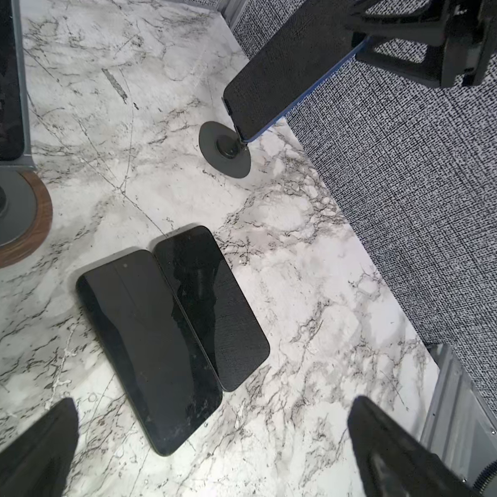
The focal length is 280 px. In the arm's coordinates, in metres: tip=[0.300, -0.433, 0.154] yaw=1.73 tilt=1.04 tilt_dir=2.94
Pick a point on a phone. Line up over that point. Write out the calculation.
Phone: at (144, 330)
Spot straight below the gripper: (110, 411)
Error right in the image ~ 0.016 m
Error up in the image ~ 0.055 m
Image right, in the arm's axes = (cos(yaw), sin(yaw)) = (cos(1.73), sin(1.73)) = (-0.159, 0.987)
Image up, in the arm's axes = (-sin(yaw), cos(yaw)) = (-0.987, -0.159)
Move = error right * image right + error up * image up = 0.016 * (-0.159, 0.987) + 0.055 * (-0.987, -0.159) = (-0.057, 0.007) m
Target = tip + move = (0.300, -0.433) + (-0.057, 0.007) = (0.243, -0.426) m
Distance to move = sqrt((-0.057)**2 + 0.007**2) = 0.057 m
Lined up before moving (within 0.02 m)? 0.057 >= 0.02, so no
